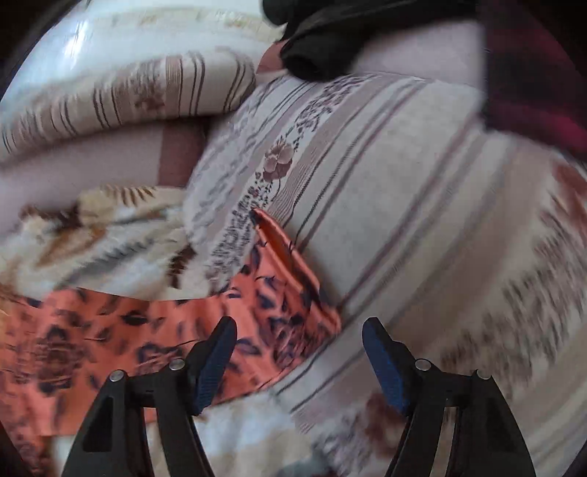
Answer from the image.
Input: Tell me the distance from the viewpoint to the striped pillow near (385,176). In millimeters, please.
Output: Close to 145 millimeters.
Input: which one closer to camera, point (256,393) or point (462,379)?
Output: Looks like point (462,379).
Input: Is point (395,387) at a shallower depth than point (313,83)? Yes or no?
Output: yes
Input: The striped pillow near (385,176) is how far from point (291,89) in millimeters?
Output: Somewhere around 226 millimeters.
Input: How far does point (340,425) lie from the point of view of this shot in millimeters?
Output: Maybe 168 millimeters.
